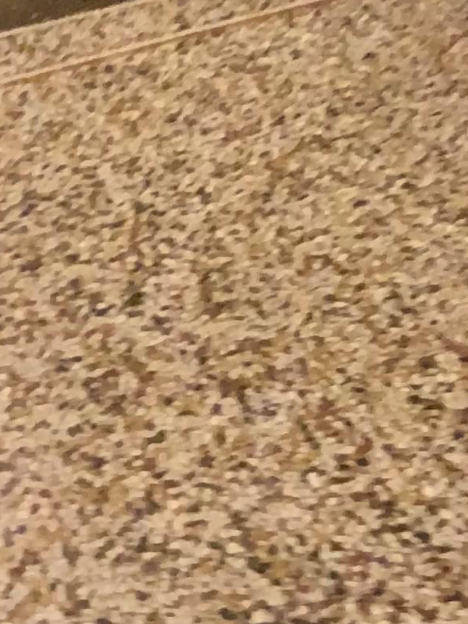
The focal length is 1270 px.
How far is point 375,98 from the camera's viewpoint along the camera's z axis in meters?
2.24

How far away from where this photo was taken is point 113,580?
1512mm

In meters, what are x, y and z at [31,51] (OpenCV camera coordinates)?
(-0.38, -0.49, 2.36)

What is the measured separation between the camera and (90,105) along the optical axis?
7.32 ft

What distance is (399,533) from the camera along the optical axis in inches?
61.5

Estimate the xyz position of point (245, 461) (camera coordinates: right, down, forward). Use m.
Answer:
(0.01, 0.19, 1.64)

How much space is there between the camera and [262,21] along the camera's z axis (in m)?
2.44

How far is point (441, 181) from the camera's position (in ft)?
6.77

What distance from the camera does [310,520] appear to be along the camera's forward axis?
5.17ft

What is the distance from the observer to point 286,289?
1.88 m

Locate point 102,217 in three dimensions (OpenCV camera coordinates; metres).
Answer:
(-0.21, -0.15, 2.00)

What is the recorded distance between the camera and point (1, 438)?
1664 millimetres
